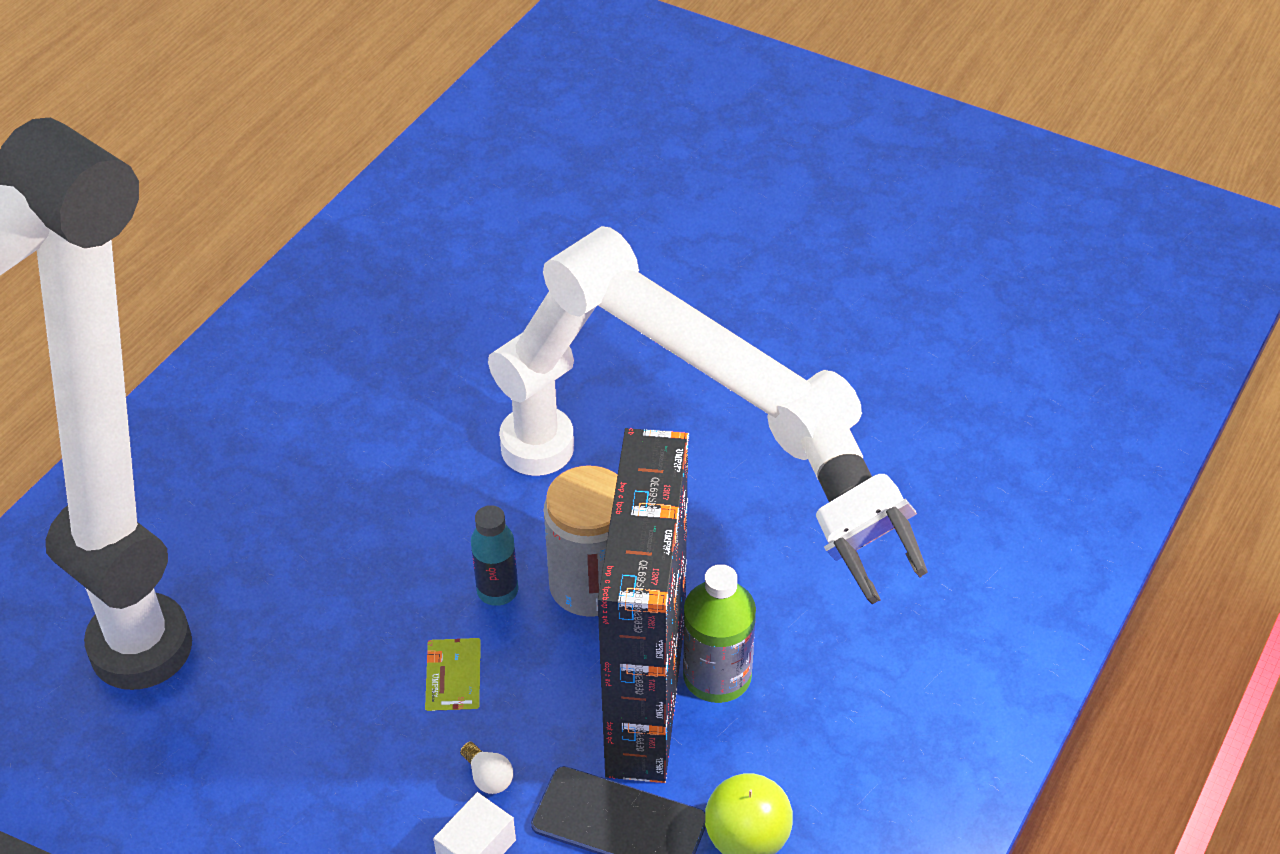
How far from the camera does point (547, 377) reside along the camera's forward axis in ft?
6.418

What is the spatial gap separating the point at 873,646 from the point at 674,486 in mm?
353

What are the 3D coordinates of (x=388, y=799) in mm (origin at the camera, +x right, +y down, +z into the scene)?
(-241, 357, 1782)

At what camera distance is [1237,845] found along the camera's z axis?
2544 mm

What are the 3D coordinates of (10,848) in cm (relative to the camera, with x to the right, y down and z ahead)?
(-56.1, 37.5, 165.8)

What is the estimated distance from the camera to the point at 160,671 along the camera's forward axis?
1.858m

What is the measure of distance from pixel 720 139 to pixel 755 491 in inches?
23.78

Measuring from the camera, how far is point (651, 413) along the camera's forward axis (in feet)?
6.941

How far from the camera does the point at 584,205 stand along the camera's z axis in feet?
7.731

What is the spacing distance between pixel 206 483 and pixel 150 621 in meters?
0.249

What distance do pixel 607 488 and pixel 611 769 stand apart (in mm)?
275

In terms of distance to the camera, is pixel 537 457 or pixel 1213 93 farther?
pixel 1213 93

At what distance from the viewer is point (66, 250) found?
1521mm

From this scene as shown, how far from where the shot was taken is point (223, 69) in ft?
12.230

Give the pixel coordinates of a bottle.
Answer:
[494,557]

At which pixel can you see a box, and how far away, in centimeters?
(643, 604), 158.2 centimeters

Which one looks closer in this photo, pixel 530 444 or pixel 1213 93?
pixel 530 444

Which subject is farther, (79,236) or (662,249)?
(662,249)

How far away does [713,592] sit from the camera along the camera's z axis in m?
1.754
